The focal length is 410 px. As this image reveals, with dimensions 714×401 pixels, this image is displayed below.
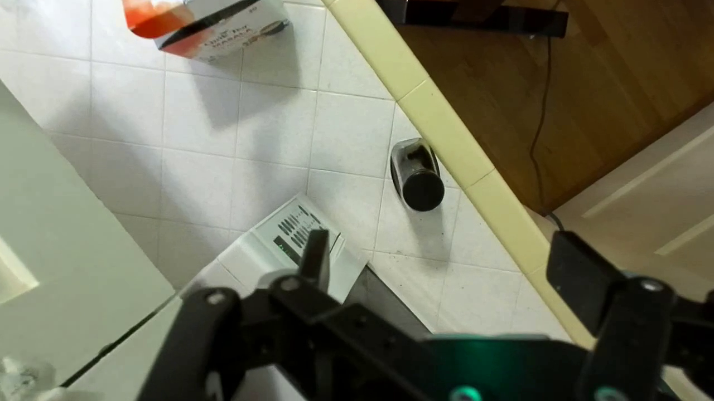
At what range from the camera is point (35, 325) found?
175 millimetres

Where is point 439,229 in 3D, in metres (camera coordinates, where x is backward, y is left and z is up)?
(-0.586, -0.115, -0.040)

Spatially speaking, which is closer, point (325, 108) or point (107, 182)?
point (325, 108)

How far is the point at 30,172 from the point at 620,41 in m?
1.544

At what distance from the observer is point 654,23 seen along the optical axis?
127.5cm

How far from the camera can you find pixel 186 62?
0.566m

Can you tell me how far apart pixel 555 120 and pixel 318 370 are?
1453 millimetres

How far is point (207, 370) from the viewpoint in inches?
3.30

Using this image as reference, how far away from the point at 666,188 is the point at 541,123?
1.327ft

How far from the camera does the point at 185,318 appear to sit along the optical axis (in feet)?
0.326

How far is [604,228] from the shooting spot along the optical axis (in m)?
1.155

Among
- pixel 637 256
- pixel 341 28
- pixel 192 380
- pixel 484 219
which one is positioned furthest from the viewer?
pixel 637 256

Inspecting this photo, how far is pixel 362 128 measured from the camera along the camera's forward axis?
566mm

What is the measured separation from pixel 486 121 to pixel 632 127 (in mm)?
475

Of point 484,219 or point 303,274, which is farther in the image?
point 484,219

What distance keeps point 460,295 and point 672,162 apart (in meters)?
1.007

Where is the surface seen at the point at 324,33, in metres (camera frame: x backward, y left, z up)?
(-0.545, 0.047, 0.225)

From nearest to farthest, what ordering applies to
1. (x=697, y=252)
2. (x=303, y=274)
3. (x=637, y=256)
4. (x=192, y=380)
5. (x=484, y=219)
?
(x=192, y=380)
(x=303, y=274)
(x=484, y=219)
(x=697, y=252)
(x=637, y=256)

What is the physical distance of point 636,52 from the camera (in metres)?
1.296

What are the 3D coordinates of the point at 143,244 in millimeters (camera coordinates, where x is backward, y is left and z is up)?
(-628, 332, -65)

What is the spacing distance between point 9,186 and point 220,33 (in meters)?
0.326

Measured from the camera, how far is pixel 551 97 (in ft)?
4.401

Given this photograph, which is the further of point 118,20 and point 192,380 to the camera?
point 118,20
